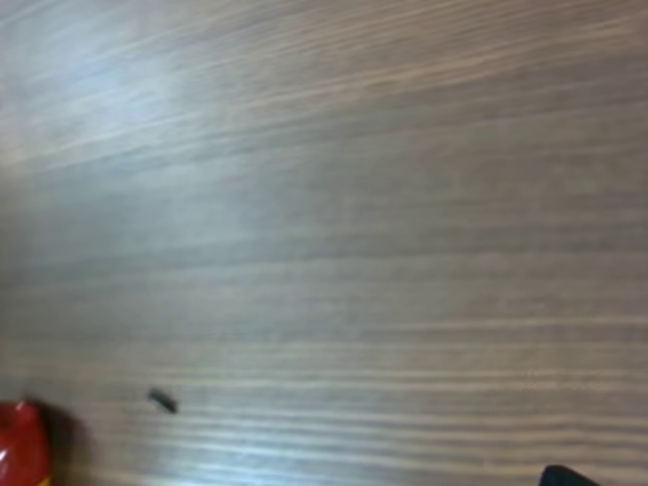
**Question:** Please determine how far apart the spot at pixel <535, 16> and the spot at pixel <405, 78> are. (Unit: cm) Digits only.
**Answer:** 6.3

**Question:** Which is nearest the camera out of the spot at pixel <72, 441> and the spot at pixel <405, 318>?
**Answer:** spot at pixel <405, 318>

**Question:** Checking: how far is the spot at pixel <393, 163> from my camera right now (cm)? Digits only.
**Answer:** 32.8

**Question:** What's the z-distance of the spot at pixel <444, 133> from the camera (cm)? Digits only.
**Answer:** 31.8

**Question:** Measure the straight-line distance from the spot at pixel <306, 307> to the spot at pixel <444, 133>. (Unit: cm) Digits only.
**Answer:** 11.9

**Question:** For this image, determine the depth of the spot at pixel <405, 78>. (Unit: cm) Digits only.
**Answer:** 32.1

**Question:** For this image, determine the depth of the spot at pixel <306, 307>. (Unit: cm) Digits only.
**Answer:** 35.3

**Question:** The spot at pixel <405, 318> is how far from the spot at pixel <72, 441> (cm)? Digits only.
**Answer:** 26.9

